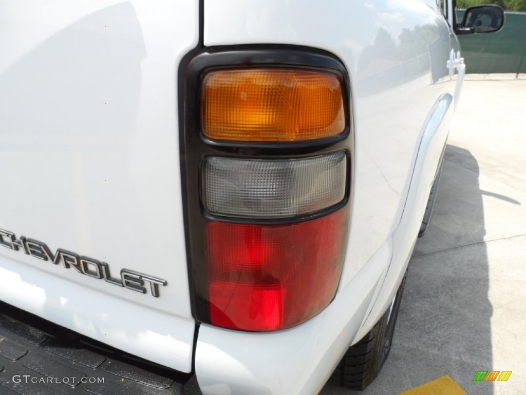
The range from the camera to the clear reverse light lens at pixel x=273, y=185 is 100.3 cm.
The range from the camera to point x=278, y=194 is 101.1 cm.
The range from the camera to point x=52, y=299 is 123.8 cm.
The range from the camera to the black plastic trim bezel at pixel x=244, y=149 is 97.9 cm.
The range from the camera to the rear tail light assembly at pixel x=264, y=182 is 100.1 cm.
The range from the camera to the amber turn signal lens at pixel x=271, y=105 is 96.8 cm.
